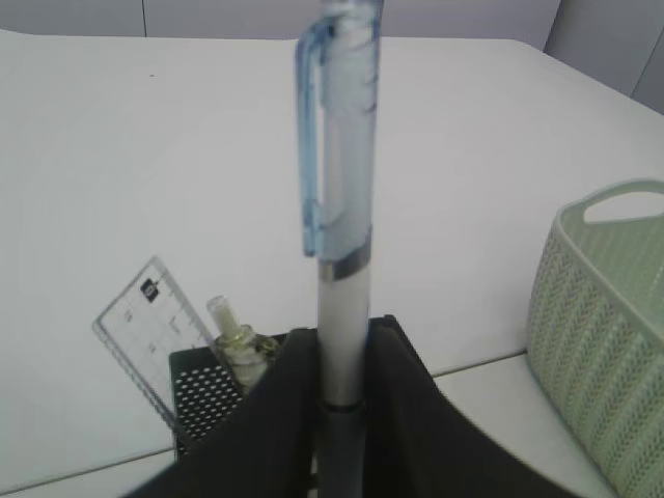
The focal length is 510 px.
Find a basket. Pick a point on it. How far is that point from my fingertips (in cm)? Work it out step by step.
Where the fingertips would meet: pixel (342, 366), depth: about 12.0 cm
Basket: pixel (611, 312), depth: about 21.8 cm
Ahead = object depth - fingertip depth = 21.8 - 12.0 = 9.8 cm
Right of the fingertips: about 11.6 cm
Down from the fingertips: about 0.2 cm
Straight-line distance = sqrt(ahead^2 + right^2 + down^2) = sqrt(9.8^2 + 11.6^2 + 0.2^2) = 15.2 cm
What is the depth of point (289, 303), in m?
0.31
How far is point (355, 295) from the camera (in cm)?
10.1
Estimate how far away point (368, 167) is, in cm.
9.3
